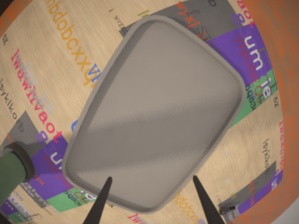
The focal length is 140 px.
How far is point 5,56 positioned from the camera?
6.08 inches

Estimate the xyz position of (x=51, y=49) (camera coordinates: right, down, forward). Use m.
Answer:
(-0.149, -0.098, 0.166)

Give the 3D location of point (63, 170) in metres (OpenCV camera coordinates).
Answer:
(-0.147, 0.099, 0.195)

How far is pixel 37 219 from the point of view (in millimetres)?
244

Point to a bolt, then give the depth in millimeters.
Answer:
(223, 210), 243 millimeters

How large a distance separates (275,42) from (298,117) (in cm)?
110.7

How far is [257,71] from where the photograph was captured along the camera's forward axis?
0.640 ft

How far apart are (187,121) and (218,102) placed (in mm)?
56

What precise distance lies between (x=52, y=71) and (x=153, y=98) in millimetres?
159

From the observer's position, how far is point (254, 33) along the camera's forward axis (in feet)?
0.589

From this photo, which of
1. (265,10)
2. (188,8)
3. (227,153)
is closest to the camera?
(188,8)

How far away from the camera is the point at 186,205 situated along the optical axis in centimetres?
24.6

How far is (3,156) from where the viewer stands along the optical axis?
15.4 centimetres

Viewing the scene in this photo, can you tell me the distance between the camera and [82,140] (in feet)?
0.646

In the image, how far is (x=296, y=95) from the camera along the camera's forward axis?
111.5 cm

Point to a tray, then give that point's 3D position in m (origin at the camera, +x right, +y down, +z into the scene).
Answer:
(152, 117), at (0.005, 0.007, 0.197)

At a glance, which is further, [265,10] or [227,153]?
[265,10]

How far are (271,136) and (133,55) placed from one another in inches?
12.63
